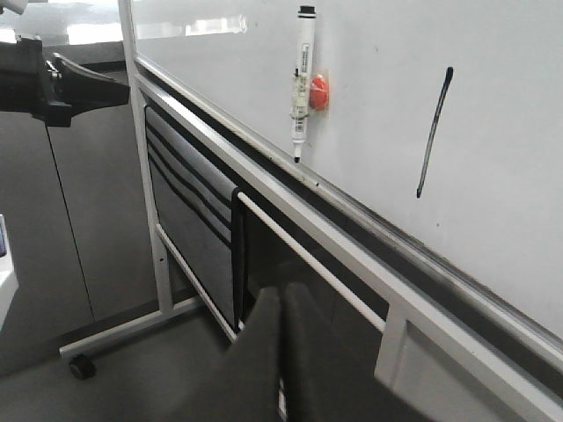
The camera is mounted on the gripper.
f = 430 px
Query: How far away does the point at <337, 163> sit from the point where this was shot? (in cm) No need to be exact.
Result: 39 cm
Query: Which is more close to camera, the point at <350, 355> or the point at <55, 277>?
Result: the point at <350, 355>
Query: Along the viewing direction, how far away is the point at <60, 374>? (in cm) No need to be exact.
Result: 114 cm
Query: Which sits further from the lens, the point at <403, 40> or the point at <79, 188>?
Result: the point at <79, 188>
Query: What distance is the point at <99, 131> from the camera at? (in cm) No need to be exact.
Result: 88 cm
